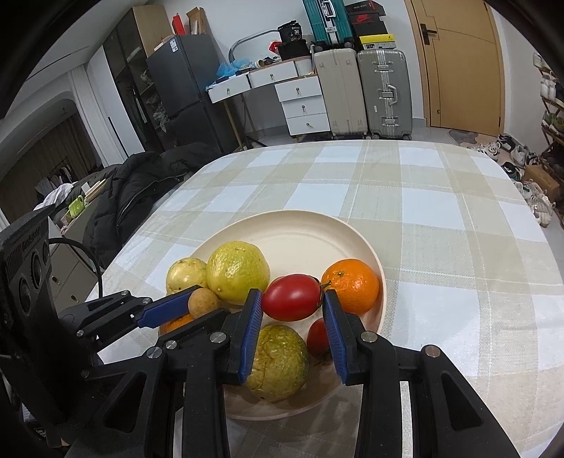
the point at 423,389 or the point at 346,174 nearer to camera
the point at 423,389
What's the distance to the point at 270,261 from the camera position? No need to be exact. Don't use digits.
twenty-two centimetres
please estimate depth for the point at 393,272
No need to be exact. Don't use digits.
eighteen centimetres
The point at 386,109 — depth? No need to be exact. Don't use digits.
one hundred thirty-one centimetres
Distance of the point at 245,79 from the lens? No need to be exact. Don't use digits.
one hundred forty-three centimetres
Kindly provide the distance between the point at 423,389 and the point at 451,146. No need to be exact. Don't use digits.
forty-seven centimetres
